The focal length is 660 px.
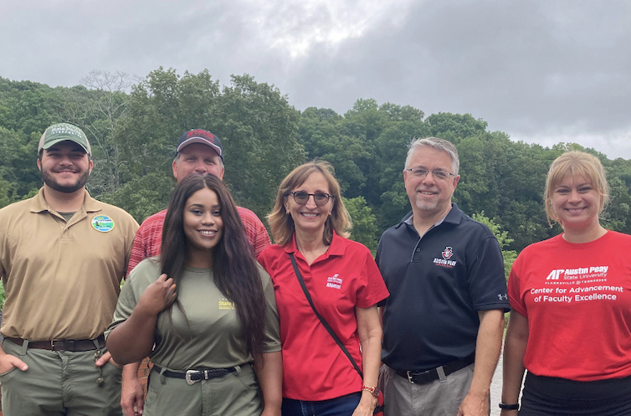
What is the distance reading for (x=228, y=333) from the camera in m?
2.56

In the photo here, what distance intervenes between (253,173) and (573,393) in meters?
40.8

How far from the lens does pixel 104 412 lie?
294 centimetres

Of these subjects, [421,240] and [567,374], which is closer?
[567,374]

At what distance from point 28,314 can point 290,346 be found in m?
1.20

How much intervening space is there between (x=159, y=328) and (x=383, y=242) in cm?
114

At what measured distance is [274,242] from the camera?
304 centimetres

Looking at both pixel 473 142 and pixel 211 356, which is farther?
pixel 473 142

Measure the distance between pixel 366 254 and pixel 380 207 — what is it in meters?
62.4

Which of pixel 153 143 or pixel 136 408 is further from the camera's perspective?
pixel 153 143

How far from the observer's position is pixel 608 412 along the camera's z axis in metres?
2.52

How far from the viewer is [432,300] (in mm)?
2864

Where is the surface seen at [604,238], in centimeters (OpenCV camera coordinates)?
(116, 12, 265)

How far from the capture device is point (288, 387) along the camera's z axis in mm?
2725

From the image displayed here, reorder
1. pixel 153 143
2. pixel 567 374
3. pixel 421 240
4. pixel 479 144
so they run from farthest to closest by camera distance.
pixel 479 144 → pixel 153 143 → pixel 421 240 → pixel 567 374

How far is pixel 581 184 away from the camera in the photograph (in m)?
2.66

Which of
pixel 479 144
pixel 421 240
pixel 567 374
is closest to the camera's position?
pixel 567 374

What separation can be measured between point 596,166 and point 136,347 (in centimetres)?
197

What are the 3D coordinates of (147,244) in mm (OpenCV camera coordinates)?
(-770, 170, 3060)

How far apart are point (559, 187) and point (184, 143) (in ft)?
5.90

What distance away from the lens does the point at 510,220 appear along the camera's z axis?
6256 cm

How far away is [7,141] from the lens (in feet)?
161

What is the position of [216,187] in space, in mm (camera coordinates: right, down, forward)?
(-404, -84, 2729)
